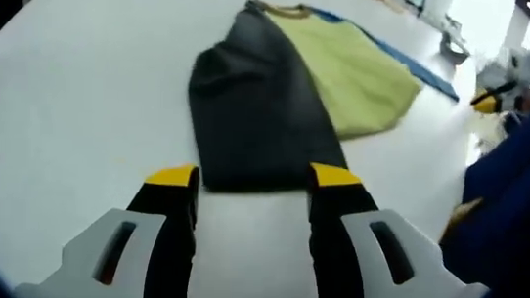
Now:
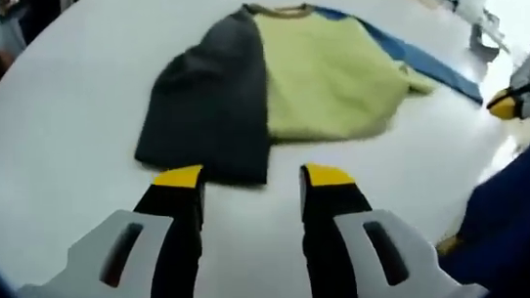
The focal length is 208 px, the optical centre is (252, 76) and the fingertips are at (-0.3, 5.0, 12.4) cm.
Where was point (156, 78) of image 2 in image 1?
[189, 77]
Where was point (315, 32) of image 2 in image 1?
[319, 33]
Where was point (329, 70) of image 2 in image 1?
[349, 70]
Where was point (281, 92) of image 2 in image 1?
[327, 92]
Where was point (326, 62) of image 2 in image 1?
[342, 62]
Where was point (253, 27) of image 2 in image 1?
[274, 25]
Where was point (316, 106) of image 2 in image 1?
[351, 103]
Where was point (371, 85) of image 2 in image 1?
[388, 84]
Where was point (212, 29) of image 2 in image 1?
[236, 25]
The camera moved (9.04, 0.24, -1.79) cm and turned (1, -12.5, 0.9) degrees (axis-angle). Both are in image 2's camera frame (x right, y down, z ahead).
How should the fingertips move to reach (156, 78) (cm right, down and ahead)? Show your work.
Match in image 1: (189, 77)
Lens distortion: small
Without the rotation = (189, 77) rotated by (-1, 12.5, -0.9) degrees = (236, 81)
Parallax in x = 236 - 156 = 80 px
Pixels from centre = 236 - 252 = -16 px
Depth = (focal length * move right - pixels from centre * move ahead) / parallax = (208 * 9.04 - (-16) * (-1.79)) / 80 = (1880.32 - 28.64) / 80 = 1851.68 / 80 = 23.1 cm
Right of the camera ≈ -11.5 cm
Down from the camera ≈ 0.3 cm
Offset = (right, down, depth) - fingertips = (-11.5, 0.3, 23.1) - (-0.3, 5.0, 12.4) = (-11.2, -4.7, 10.7) cm
Between the fingers? no
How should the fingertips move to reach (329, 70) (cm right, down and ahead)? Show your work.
Match in image 1: (349, 70)
Lens distortion: too large to triangulate
Depth ≈ 23.1 cm
Right of the camera ≈ 8.9 cm
Down from the camera ≈ -0.6 cm
Offset = (right, down, depth) - fingertips = (8.9, -0.6, 23.1) - (-0.3, 5.0, 12.4) = (9.2, -5.6, 10.7) cm
Between the fingers? no
